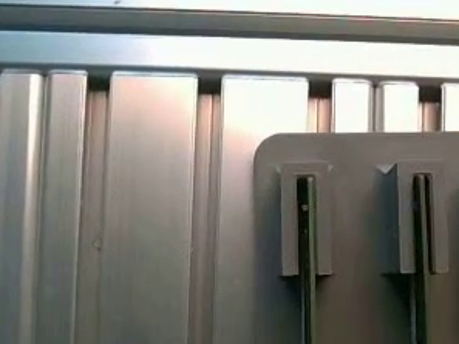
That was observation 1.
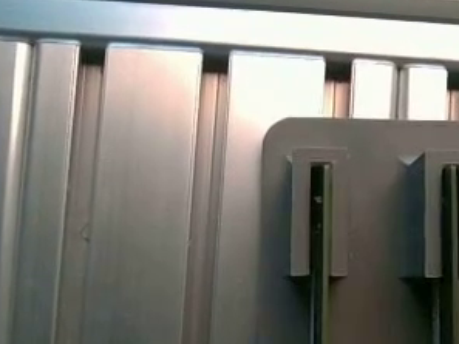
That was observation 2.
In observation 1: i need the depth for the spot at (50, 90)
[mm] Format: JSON {"result_mm": 233}
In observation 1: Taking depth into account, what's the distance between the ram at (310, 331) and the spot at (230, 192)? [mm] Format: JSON {"result_mm": 61}
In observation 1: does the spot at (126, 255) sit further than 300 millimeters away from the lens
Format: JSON {"result": false}
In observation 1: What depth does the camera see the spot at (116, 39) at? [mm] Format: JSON {"result_mm": 234}
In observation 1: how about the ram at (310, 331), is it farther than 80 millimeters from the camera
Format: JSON {"result": true}
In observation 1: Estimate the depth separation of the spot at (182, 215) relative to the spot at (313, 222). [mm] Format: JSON {"result_mm": 39}
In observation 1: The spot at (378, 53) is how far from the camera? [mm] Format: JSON {"result_mm": 226}
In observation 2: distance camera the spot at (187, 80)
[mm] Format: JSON {"result_mm": 206}
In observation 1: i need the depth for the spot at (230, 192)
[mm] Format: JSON {"result_mm": 219}
